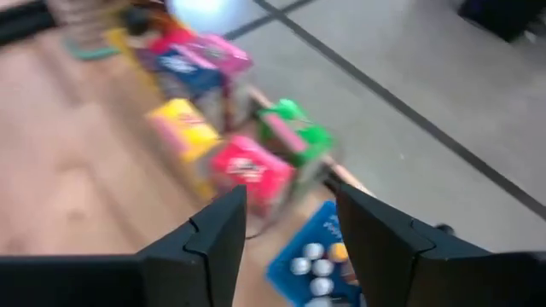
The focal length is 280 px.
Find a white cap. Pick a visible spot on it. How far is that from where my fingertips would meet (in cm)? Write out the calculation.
Where the fingertips would meet: pixel (298, 200), depth ≈ 10.9 cm
White cap: pixel (321, 286), depth ≈ 30.0 cm
Ahead = object depth - fingertip depth = 30.0 - 10.9 = 19.1 cm
Right of the fingertips ≈ 4.3 cm
Down from the fingertips ≈ 12.5 cm
Straight-line distance = sqrt(ahead^2 + right^2 + down^2) = sqrt(19.1^2 + 4.3^2 + 12.5^2) = 23.2 cm
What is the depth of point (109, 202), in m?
0.362
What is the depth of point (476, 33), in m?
1.968
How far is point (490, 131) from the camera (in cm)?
152.5
